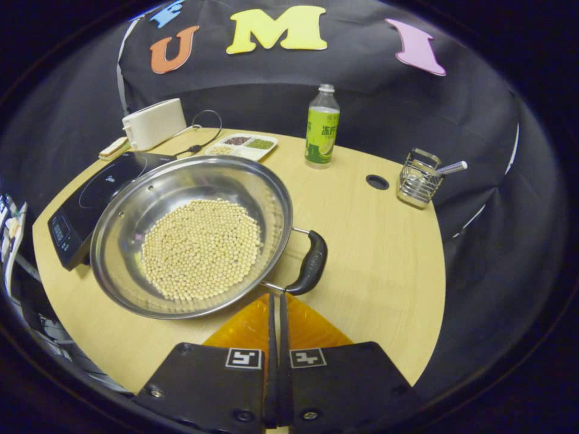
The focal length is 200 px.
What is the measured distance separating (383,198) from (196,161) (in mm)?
361

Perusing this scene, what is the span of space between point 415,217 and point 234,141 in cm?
50.0

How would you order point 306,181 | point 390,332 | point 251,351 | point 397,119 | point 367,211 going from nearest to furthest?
point 251,351 → point 390,332 → point 367,211 → point 306,181 → point 397,119

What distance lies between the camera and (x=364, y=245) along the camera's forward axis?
0.28 m

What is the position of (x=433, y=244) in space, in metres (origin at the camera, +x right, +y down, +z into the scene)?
(0.269, 0.054, 0.280)

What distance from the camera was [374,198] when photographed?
0.36 metres

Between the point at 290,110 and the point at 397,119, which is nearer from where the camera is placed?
the point at 397,119

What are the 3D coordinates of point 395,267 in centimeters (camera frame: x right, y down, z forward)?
(16.0, 8.4, 24.9)

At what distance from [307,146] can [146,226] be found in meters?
0.36

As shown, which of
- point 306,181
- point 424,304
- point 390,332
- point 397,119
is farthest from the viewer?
point 397,119

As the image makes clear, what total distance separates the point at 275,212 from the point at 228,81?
0.66 metres

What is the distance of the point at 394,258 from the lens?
261 millimetres

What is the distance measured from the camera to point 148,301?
0.486 ft

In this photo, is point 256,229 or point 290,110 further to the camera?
point 290,110

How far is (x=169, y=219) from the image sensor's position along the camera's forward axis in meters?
0.26

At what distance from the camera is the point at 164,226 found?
0.25 meters

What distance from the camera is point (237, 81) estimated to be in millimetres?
513

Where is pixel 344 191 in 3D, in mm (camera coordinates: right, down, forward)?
(109, -57, 371)

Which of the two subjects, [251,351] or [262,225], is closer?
[251,351]

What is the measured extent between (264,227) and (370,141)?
55.3 centimetres

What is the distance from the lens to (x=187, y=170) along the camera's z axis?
0.28 meters

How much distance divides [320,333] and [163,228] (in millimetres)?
267

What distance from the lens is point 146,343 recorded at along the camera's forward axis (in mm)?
138
